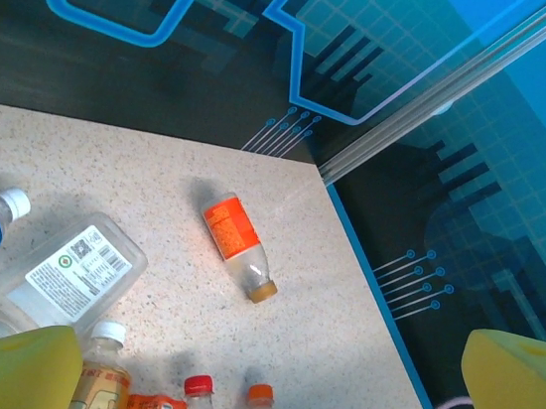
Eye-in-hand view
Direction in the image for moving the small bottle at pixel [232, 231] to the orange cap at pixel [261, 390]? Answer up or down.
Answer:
down
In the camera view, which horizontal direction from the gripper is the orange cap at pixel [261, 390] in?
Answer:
left
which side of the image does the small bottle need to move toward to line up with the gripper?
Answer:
right
